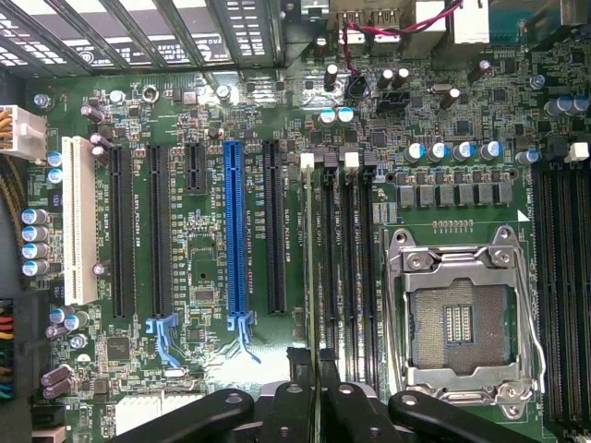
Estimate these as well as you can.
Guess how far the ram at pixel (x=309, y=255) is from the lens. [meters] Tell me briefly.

Approximately 0.186 metres.

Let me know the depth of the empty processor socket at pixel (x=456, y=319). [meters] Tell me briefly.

About 0.191 metres.

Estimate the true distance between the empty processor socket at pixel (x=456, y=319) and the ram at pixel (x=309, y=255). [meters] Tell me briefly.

Around 0.085 metres, point to point.

